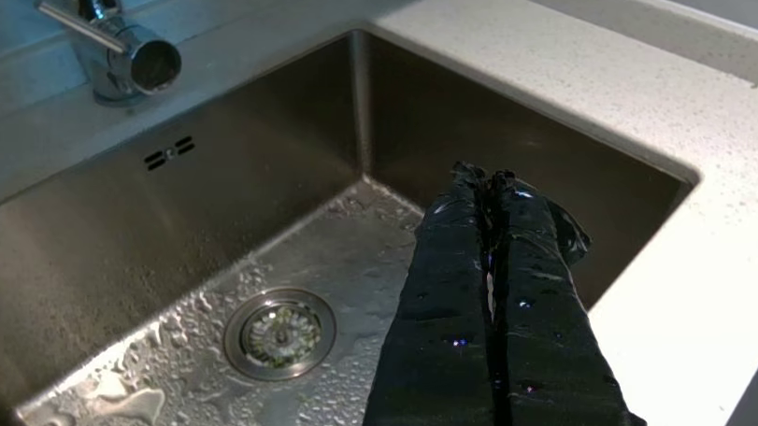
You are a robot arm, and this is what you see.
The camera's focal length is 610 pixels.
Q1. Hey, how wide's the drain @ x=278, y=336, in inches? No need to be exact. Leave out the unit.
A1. 4

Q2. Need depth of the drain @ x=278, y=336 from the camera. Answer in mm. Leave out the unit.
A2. 627

